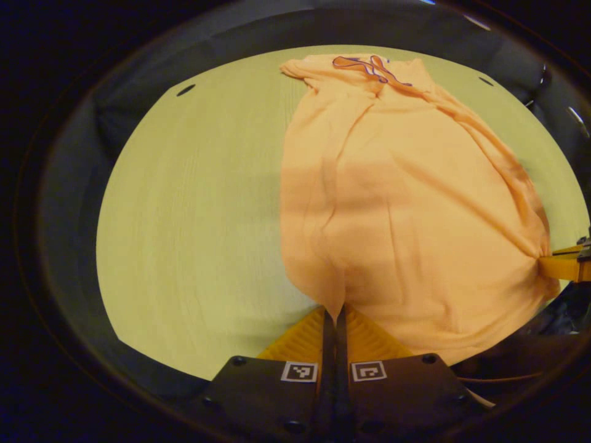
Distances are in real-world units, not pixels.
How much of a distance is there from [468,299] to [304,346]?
0.184 m

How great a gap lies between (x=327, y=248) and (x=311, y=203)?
0.055 metres

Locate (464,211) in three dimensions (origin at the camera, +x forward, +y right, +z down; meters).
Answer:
(0.159, 0.185, -0.014)

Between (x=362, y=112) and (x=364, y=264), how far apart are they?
21.8cm

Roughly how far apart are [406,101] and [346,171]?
0.600 feet

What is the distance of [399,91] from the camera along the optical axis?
22.0cm

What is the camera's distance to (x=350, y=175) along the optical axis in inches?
7.57

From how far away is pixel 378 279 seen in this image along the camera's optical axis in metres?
0.164

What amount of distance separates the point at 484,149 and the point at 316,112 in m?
0.254

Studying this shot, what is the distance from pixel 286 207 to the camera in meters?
0.200

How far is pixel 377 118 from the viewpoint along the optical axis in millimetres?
212

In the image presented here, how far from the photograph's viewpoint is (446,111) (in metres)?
0.193

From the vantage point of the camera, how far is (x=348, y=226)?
183 mm

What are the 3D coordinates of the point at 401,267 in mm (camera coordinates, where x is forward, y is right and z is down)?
(165, 100, 52)

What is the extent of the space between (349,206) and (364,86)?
24.5 centimetres

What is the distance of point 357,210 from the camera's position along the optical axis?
18.6 cm

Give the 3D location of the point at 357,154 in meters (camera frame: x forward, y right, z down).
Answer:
(0.196, 0.065, -0.085)

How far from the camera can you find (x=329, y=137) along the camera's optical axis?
20.9 centimetres
